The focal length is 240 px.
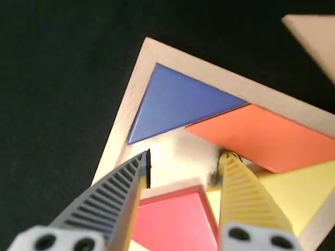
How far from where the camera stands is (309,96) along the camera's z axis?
0.350 ft

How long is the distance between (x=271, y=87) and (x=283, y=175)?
42 millimetres

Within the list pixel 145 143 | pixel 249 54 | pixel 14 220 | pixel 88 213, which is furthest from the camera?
pixel 14 220

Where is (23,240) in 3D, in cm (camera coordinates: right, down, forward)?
(-3.9, 3.4, 6.8)

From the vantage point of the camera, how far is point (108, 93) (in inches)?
5.24

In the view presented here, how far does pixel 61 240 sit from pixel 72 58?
99mm

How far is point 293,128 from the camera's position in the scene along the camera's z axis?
0.107 m

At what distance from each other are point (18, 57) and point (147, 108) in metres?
0.088

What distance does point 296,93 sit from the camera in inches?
4.25

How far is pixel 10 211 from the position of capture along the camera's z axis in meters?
0.172

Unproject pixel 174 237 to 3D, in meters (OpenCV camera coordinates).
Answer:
(0.007, 0.064, 0.134)

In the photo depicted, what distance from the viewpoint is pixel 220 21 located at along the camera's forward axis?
11.1 cm

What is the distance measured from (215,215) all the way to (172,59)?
0.276 feet

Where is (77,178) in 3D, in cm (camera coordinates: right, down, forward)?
(-5.3, 3.5, 15.0)

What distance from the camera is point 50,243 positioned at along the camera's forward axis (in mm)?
70

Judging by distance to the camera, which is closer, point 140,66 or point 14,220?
point 140,66

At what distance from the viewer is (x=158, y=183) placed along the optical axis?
0.136 meters

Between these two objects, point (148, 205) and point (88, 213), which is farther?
point (148, 205)

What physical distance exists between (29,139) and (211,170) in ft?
0.383

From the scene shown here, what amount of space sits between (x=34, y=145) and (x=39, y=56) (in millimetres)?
56

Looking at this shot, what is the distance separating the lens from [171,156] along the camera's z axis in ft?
0.429

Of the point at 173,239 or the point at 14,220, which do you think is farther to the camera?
the point at 14,220

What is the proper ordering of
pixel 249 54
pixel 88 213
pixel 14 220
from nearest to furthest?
pixel 88 213
pixel 249 54
pixel 14 220
